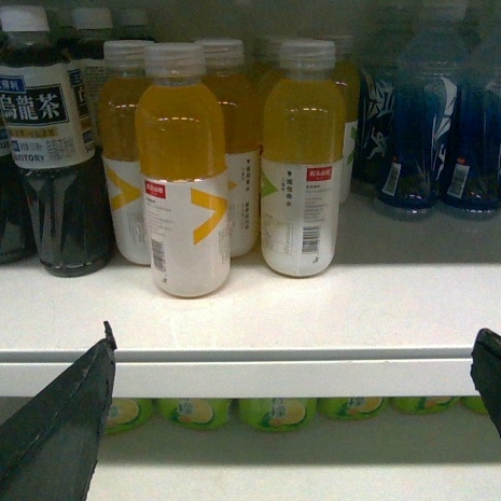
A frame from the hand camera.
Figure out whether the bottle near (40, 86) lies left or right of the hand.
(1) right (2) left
(2)
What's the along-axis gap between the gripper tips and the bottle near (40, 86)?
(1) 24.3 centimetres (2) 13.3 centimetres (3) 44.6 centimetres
(1)
